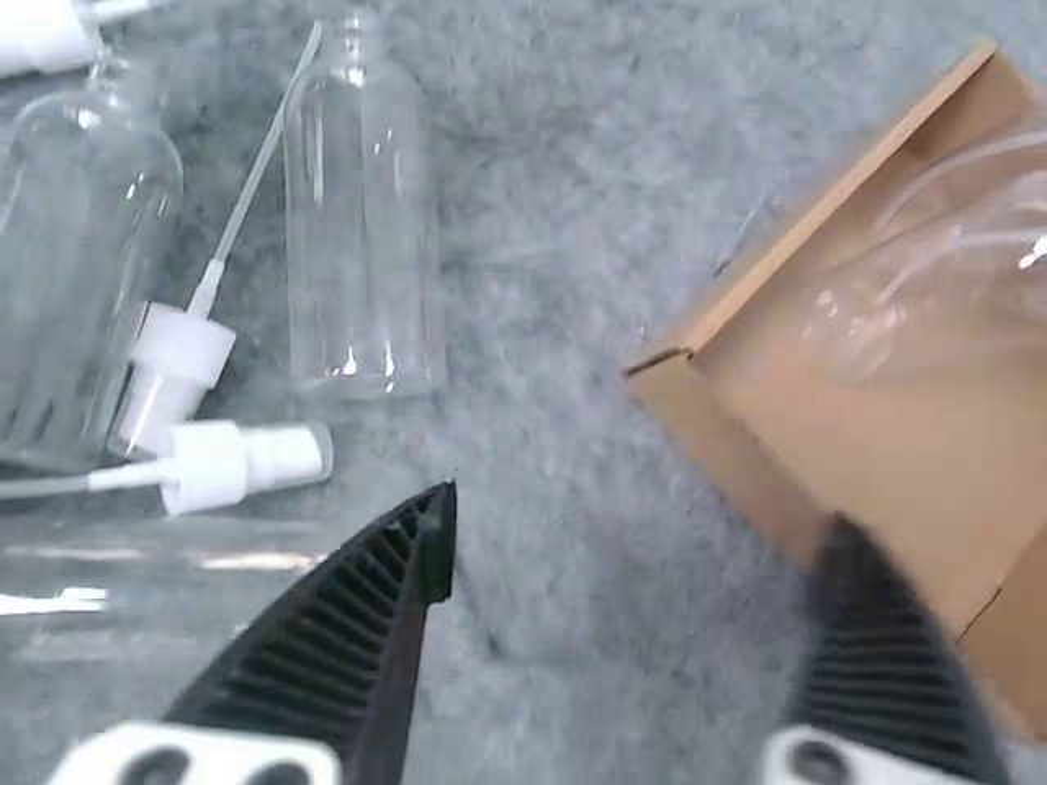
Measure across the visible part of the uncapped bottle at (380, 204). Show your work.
True size ~ 4.7 cm
Edge pixels: (285, 210), (435, 201)
Apparent size = sqrt((435 - 285)**2 + (210 - 201)**2) = 150 px
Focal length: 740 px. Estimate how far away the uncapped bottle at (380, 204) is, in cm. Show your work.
Depth = focal length * true size / apparent size = 740 * 4.7 / 150 = 23.2 cm
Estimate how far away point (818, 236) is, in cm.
27.5
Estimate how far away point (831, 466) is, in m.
0.259
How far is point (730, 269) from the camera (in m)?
0.255
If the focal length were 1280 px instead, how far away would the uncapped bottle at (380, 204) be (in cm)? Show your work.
Depth = focal length * true size / apparent size = 1280 * 4.7 / 150 = 40.1 cm
